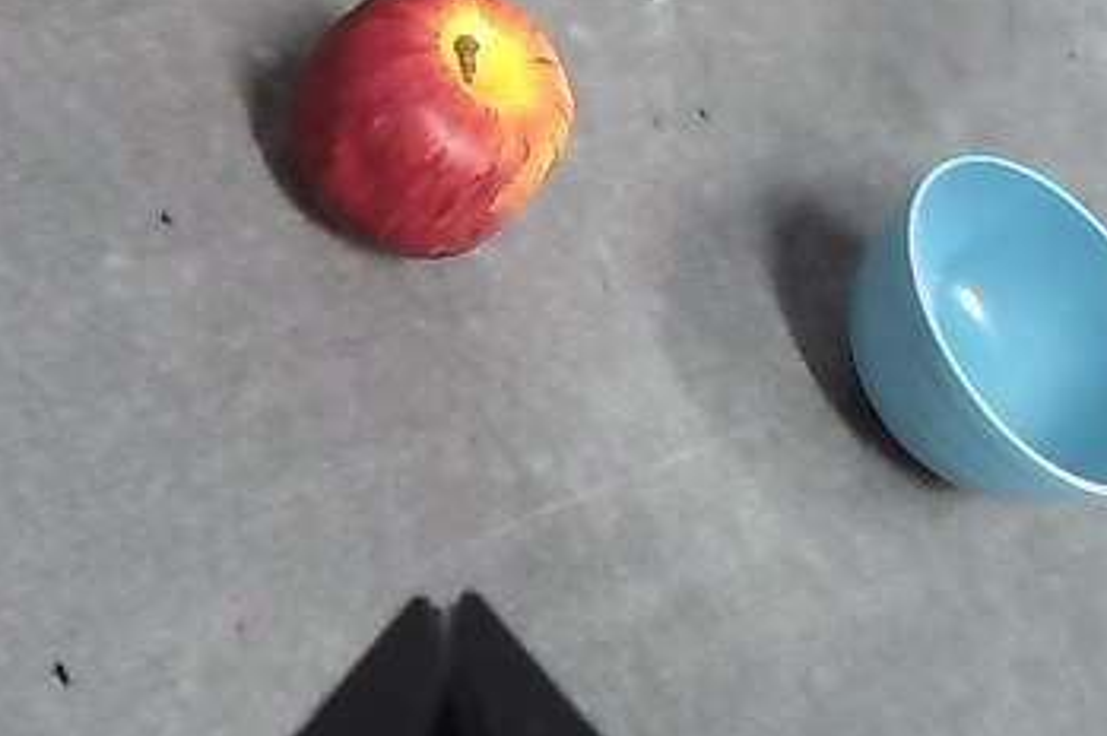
How about the apple at column 432, row 115, does it exceed 4 cm across? Yes or no?

yes

nearer the camera? the apple at column 432, row 115 or the empty blue bowl at column 1019, row 328

the apple

